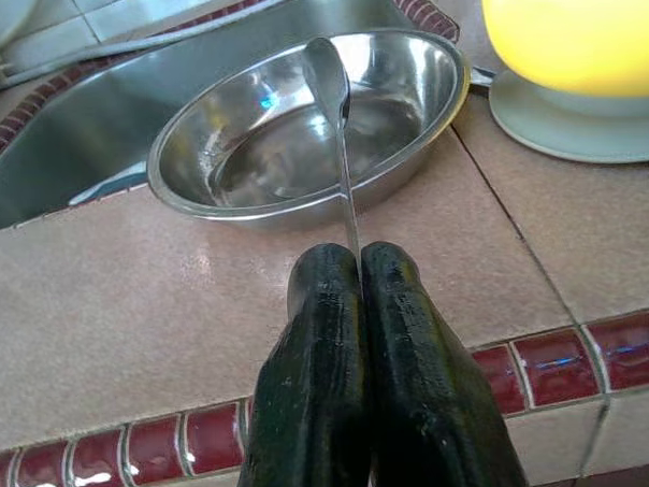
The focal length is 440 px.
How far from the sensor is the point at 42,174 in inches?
17.50

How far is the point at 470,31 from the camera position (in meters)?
0.262

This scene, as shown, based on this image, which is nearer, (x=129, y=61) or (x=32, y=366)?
(x=32, y=366)

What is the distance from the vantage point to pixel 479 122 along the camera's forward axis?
19.5 centimetres

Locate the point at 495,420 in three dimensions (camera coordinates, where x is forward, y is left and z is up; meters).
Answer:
(0.060, -0.024, -0.024)

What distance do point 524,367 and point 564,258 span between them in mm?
39

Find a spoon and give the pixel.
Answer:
(335, 110)

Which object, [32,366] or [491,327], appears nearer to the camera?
[491,327]

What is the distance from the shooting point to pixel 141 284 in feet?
0.608

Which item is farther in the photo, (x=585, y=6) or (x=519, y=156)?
(x=519, y=156)

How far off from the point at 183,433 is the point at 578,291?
126 millimetres

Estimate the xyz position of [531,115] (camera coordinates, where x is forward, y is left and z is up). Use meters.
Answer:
(0.173, -0.083, 0.052)

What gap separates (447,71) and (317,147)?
0.076 meters

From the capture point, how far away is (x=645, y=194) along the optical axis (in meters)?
0.142

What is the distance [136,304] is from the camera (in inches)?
6.99

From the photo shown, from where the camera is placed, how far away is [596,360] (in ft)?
0.375

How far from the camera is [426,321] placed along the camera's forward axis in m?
0.070

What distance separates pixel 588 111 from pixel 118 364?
0.635ft
